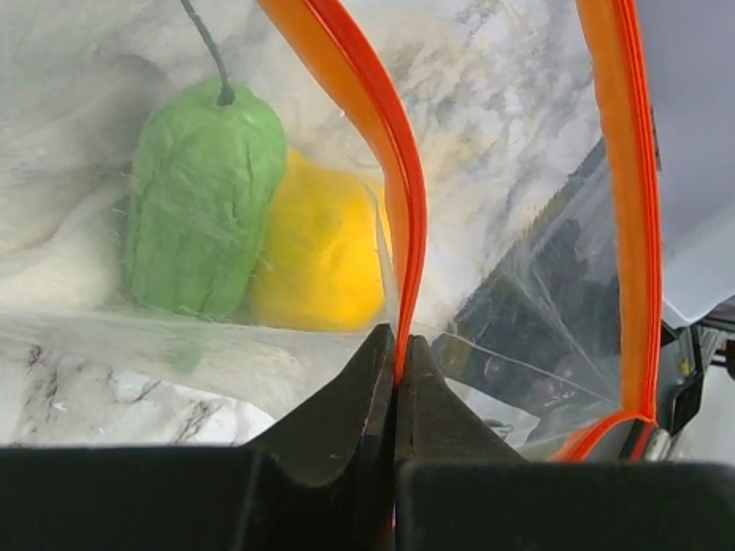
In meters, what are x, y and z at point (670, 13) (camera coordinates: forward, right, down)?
(0.634, 0.325, -0.281)

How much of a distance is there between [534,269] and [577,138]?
149mm

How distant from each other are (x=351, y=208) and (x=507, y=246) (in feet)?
1.00

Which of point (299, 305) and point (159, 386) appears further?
point (159, 386)

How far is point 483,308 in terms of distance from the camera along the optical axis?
549 millimetres

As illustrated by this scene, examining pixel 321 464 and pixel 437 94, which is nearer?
pixel 321 464

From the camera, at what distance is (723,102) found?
66.3 cm

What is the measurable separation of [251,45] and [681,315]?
362mm

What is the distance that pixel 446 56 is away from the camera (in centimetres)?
46.7

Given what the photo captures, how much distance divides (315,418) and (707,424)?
2.78m

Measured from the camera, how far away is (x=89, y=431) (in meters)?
0.33

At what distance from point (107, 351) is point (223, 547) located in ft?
1.04

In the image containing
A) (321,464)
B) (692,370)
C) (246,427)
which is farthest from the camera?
(692,370)

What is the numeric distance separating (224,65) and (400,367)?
275 mm

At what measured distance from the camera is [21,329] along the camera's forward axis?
29.6cm

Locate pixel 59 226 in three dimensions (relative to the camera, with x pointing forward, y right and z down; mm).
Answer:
(299, -141, -23)

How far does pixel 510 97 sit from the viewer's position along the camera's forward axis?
53.3cm

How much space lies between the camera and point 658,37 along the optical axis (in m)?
0.66

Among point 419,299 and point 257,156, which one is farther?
point 419,299

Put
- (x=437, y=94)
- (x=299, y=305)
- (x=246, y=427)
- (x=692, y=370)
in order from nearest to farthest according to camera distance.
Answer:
(x=299, y=305) < (x=246, y=427) < (x=437, y=94) < (x=692, y=370)

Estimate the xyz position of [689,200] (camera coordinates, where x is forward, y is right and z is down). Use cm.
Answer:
(77.5, 42.1, -9.7)

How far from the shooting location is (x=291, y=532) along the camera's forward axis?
4.8 cm

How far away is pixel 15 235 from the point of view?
0.945 ft
